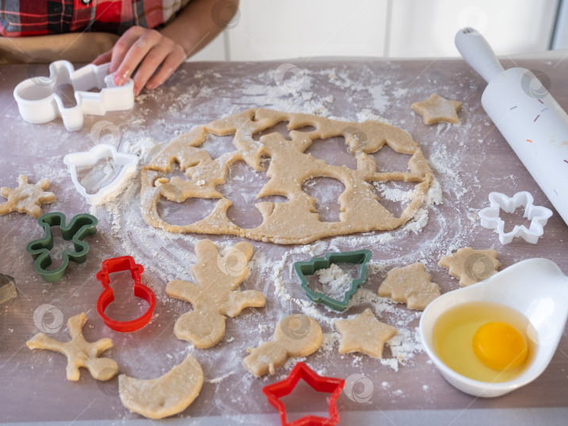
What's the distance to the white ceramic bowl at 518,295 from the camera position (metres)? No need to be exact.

0.86

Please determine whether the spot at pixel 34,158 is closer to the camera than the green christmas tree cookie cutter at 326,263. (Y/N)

N

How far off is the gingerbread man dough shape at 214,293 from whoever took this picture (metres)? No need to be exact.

0.90

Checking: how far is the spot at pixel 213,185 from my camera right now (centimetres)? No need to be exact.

103

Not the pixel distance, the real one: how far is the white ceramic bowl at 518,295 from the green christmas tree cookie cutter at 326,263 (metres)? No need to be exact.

0.18

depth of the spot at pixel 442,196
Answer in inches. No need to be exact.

40

